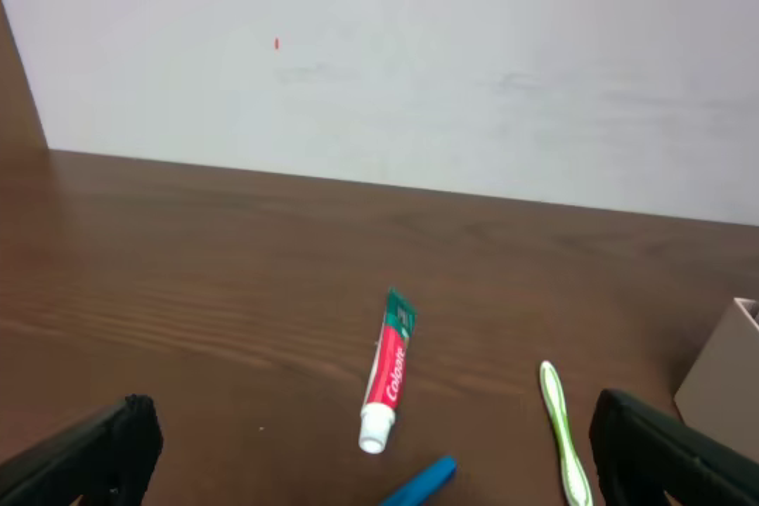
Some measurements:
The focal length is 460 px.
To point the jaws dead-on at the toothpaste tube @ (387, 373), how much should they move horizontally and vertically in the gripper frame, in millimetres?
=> Shift 15 mm to the right and 134 mm down.
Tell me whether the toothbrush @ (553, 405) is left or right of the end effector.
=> It's right for the toothbrush @ (553, 405).
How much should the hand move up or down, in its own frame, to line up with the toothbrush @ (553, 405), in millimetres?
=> The TCP, moving up or down in the end effector's frame to center on the toothbrush @ (553, 405), needs to go 155 mm down.
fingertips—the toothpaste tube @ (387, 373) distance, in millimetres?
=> Estimated at 216 mm.
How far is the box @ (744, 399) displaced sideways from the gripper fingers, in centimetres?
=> Probably 21.1 cm to the right.
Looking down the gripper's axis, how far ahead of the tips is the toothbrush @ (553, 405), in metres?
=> 0.161 m forward.
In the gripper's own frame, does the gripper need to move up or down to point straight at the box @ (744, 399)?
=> To aim directly at the box @ (744, 399), the end effector must shift, in its own frame, down.
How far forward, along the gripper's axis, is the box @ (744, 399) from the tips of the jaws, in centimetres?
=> 11.9 cm more.
